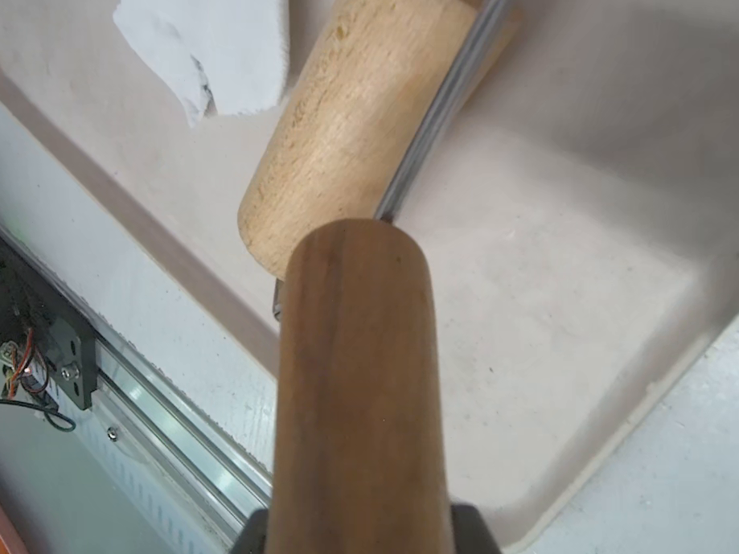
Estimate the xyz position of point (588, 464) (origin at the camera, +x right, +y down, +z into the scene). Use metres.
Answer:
(0.060, 0.047, 0.165)

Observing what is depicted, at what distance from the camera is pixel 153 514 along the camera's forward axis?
373 millimetres

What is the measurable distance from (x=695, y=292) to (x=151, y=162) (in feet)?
0.678

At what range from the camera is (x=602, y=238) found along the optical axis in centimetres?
14.0

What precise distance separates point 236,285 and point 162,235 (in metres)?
0.050

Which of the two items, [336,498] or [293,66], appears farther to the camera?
[293,66]

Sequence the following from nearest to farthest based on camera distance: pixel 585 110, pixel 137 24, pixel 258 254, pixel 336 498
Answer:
pixel 336 498 < pixel 585 110 < pixel 258 254 < pixel 137 24

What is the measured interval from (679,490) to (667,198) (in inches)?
2.87

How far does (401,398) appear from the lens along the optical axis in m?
0.082

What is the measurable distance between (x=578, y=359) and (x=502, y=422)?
0.114ft

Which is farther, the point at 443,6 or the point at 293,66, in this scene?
the point at 293,66

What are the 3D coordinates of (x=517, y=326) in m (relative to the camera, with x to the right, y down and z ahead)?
(0.041, 0.012, 0.162)

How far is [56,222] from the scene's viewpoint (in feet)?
1.035

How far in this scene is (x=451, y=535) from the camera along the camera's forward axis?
0.255 feet

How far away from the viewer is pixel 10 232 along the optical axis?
1.204 ft

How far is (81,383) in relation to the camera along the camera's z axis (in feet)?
1.185

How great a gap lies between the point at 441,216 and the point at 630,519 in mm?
93

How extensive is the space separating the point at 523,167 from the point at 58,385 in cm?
38.4

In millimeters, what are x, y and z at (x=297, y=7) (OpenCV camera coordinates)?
(-22, -78, 157)

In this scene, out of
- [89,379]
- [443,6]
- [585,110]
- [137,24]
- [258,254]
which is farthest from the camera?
[89,379]

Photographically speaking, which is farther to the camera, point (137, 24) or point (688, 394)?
point (137, 24)

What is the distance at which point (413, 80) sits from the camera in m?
0.117

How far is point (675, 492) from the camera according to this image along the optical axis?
15.6 centimetres
